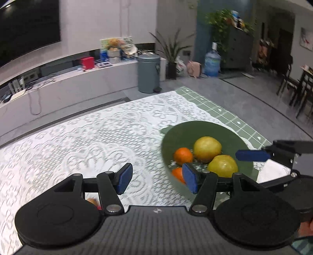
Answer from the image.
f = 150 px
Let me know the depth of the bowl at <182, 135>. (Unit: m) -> approx. 0.341 meters
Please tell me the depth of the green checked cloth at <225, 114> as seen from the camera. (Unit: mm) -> approx. 534 millimeters
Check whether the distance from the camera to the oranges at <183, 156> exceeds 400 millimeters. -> nope
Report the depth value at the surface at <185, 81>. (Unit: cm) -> approx. 192.4 centimeters
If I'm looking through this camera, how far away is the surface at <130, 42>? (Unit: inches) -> approx. 59.6 inches
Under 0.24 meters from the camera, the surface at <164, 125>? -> nope
